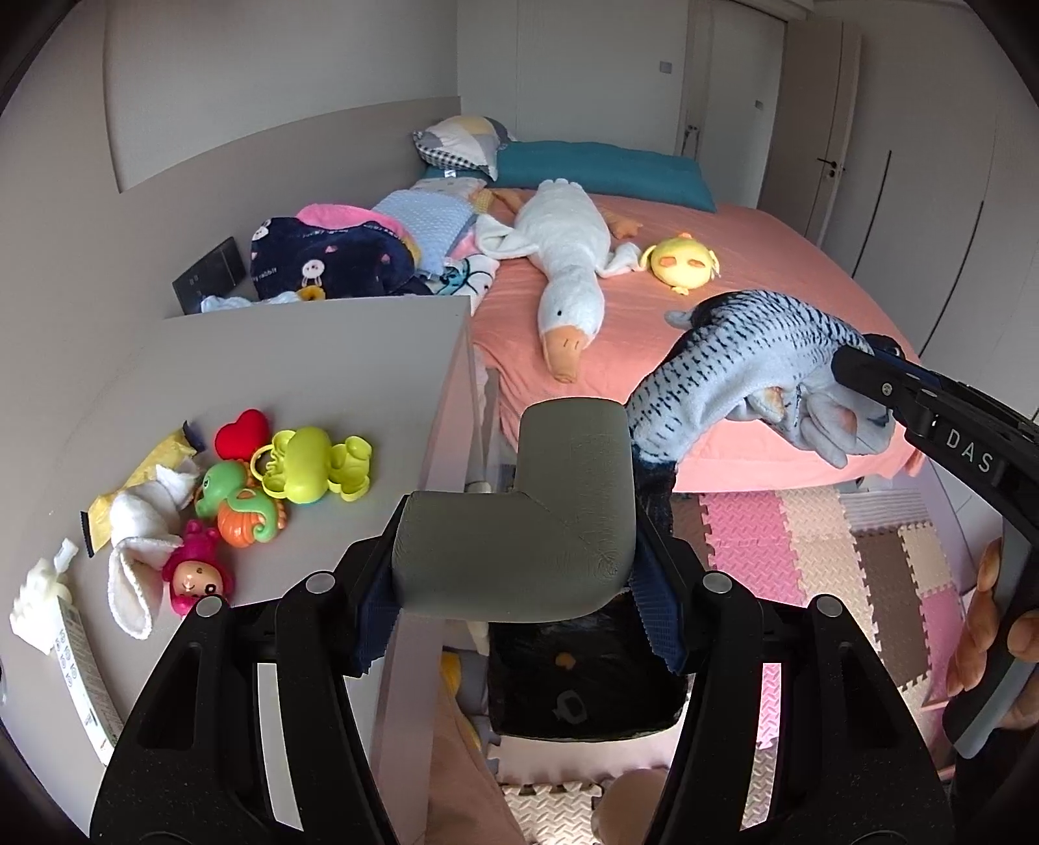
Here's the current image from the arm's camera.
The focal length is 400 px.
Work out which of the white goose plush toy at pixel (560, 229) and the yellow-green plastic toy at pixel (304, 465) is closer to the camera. yellow-green plastic toy
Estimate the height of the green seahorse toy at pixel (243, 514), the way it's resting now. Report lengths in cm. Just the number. 2.9
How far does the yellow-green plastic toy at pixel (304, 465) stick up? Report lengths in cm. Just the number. 3.4
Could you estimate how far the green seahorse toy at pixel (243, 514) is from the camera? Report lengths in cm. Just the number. 19.2
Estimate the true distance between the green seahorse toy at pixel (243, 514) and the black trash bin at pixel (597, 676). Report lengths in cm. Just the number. 79.9
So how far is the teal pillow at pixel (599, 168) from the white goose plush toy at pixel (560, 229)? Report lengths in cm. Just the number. 95.3
